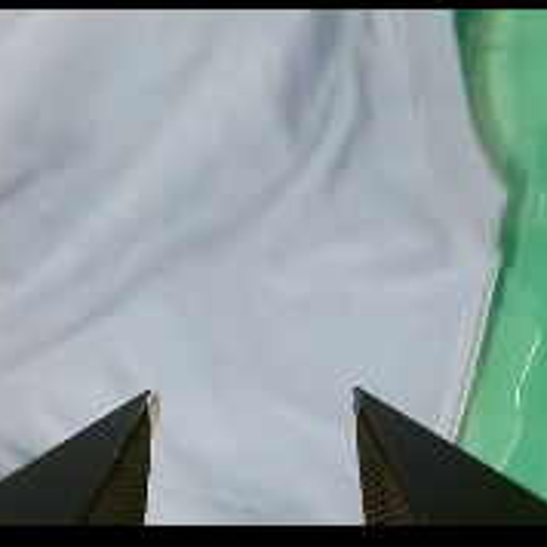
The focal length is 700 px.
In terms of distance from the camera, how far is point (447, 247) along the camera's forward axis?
12.55 inches

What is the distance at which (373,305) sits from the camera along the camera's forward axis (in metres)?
0.330

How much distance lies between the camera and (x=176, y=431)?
0.374 meters

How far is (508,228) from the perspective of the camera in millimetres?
311

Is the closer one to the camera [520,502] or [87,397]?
[520,502]

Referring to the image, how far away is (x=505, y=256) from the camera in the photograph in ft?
1.028

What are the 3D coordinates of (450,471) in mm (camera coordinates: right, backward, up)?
(30, -120, -33)

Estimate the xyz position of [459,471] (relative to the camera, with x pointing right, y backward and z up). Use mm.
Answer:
(31, -120, -33)

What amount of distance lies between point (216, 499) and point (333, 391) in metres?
0.094

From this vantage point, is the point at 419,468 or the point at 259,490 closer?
the point at 419,468

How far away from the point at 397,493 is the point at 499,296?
0.204m

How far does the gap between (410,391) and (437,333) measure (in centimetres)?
3.1

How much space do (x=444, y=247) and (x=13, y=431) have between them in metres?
0.270

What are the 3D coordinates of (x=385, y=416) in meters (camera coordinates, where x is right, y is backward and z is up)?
(0.023, -0.147, -0.030)

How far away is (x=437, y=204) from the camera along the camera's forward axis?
12.44 inches

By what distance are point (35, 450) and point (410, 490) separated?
1.101 feet

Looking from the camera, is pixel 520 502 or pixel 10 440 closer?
pixel 520 502

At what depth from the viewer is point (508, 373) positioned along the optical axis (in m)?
0.322

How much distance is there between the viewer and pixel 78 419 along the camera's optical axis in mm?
393

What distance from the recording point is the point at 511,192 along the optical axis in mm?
308
